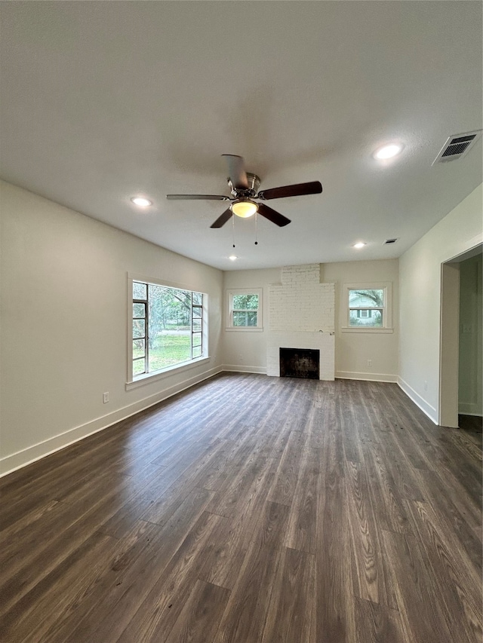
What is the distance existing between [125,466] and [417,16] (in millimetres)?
3475

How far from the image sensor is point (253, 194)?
2107 mm

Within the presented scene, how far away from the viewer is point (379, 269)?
18.5 feet

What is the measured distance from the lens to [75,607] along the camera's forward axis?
4.06ft

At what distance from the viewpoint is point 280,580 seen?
1.37m

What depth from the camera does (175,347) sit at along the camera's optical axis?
5.14 metres

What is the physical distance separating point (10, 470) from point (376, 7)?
393 centimetres

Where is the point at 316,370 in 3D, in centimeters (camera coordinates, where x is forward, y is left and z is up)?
(605, -177, -116)

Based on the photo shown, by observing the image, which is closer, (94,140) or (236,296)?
(94,140)

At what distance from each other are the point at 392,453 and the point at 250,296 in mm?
4724

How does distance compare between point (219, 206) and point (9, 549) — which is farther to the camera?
point (219, 206)

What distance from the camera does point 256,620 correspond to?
1188 millimetres

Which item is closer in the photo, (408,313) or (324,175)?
(324,175)

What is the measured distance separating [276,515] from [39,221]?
11.2 feet

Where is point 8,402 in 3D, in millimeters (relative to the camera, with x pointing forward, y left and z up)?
(2348, 2132, -746)

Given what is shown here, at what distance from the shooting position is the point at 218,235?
3797mm

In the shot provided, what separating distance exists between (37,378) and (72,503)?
4.24ft

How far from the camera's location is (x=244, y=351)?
22.1 ft

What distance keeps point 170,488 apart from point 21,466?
151 cm

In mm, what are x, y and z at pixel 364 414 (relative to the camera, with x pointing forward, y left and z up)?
(3783, -1821, -1370)

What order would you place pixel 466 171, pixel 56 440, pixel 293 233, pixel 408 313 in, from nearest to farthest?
pixel 466 171 < pixel 56 440 < pixel 293 233 < pixel 408 313

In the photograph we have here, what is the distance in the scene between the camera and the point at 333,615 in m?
1.21

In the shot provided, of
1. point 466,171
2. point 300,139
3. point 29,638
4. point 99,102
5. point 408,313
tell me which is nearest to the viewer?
point 29,638
